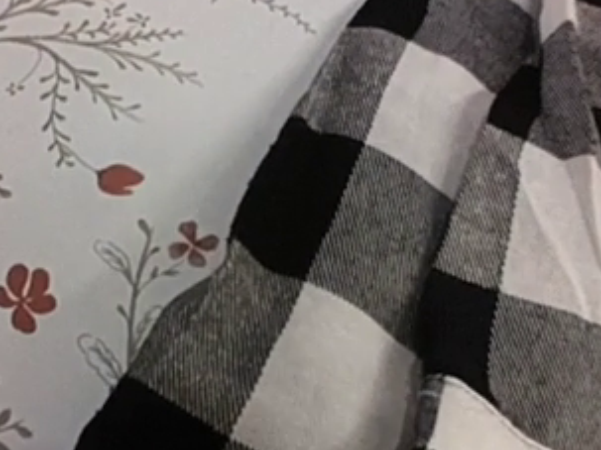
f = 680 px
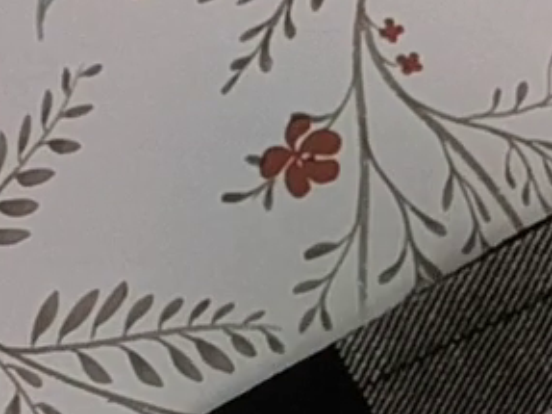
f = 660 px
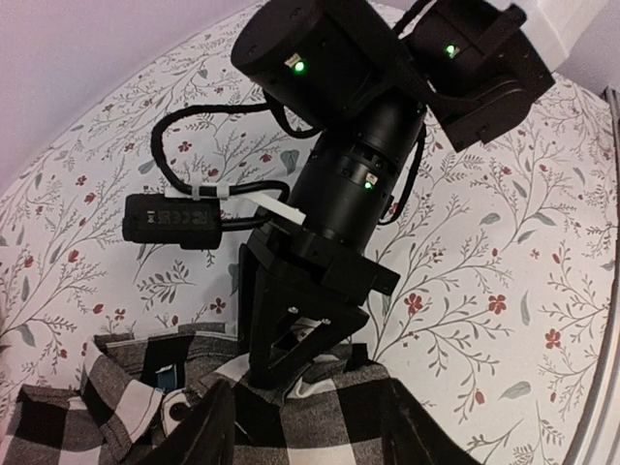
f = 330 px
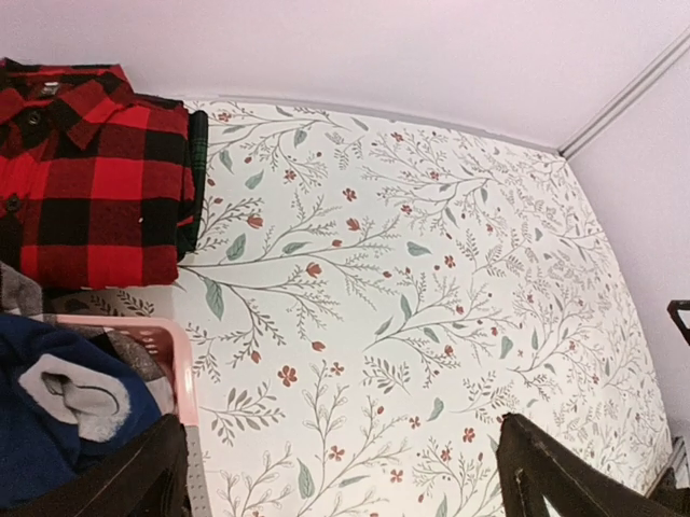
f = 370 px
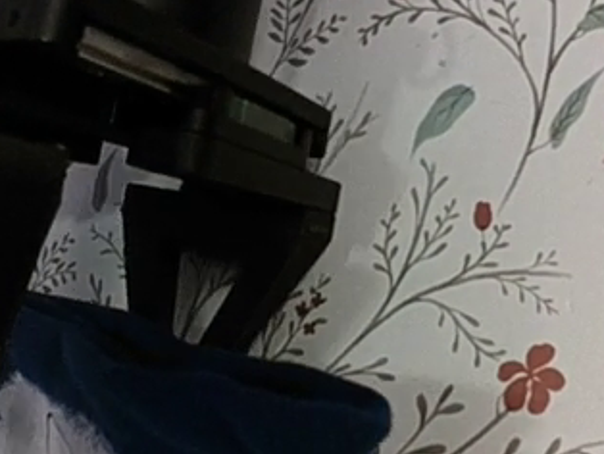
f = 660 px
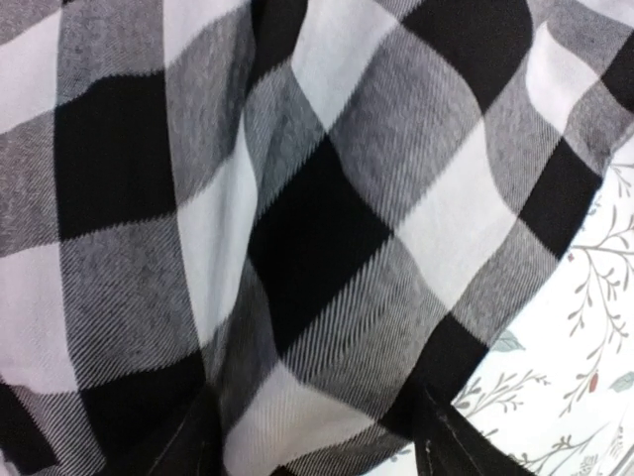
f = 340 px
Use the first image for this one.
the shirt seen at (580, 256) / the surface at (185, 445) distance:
9.9 centimetres.
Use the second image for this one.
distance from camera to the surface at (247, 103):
11.0 centimetres.
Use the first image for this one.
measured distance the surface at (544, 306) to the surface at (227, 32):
11.5 centimetres.
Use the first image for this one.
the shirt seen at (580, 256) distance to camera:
15.1 centimetres.
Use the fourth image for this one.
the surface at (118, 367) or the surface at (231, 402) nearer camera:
The surface at (118, 367).
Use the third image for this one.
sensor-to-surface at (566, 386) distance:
19.1 centimetres.
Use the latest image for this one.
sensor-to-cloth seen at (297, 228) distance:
8.9 centimetres.
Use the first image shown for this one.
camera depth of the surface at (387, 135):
16.5 centimetres.
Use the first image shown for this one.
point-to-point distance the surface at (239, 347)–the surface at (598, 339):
8.4 centimetres.
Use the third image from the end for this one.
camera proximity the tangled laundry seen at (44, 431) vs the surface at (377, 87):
The tangled laundry seen at (44, 431).
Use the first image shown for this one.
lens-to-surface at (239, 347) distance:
14.0 centimetres.
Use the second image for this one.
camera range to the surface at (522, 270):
8.1 centimetres.
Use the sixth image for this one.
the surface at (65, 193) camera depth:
7.8 centimetres.
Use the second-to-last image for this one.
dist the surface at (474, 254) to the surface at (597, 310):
3.8 centimetres.
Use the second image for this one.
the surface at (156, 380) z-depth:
10.6 centimetres.
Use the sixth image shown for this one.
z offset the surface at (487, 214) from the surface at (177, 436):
3.4 centimetres.
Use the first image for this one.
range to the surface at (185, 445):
13.0 centimetres.
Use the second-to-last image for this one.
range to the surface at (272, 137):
14.8 centimetres.
